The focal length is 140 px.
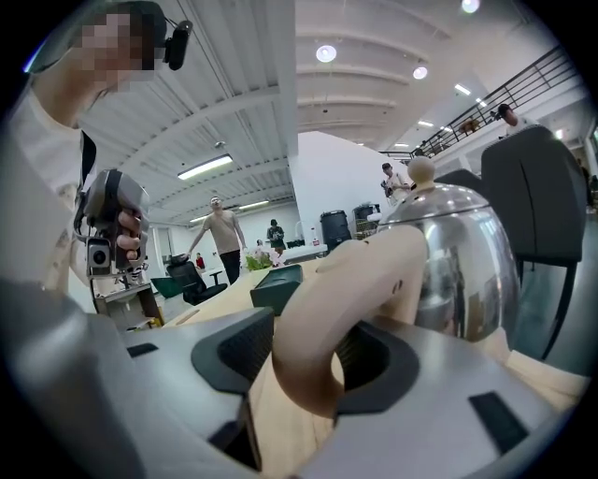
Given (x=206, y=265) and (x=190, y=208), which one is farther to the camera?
(x=206, y=265)

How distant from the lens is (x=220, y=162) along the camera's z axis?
213.8cm

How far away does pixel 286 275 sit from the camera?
50.8 cm

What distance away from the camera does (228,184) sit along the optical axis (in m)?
3.690

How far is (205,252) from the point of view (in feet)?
18.000

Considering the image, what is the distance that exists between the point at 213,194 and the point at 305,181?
122.21 inches

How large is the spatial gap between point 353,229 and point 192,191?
172.17 inches

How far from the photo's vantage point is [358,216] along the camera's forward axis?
3.054 metres

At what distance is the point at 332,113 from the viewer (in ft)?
15.562

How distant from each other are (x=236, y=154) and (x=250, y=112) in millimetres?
1093

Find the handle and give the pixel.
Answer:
[341, 300]

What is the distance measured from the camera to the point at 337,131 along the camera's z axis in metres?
5.979

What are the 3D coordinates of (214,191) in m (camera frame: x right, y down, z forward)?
(-2.685, -1.489, 3.801)

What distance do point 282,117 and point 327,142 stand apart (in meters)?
2.002

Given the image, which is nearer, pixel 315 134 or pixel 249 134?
pixel 249 134

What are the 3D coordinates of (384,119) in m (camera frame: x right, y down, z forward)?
(3.986, -5.822, 4.980)

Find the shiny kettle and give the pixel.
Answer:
(462, 253)

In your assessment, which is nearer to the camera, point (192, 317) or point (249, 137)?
point (192, 317)

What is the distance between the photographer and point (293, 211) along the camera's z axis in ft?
18.052
